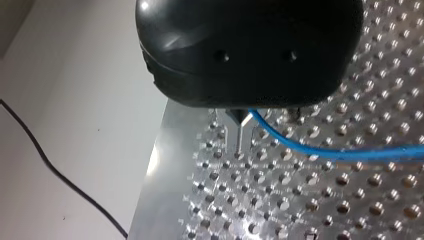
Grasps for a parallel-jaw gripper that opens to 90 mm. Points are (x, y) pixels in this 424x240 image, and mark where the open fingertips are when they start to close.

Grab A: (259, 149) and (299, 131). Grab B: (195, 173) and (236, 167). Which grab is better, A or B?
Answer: A

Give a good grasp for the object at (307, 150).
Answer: [[264, 136], [378, 134]]

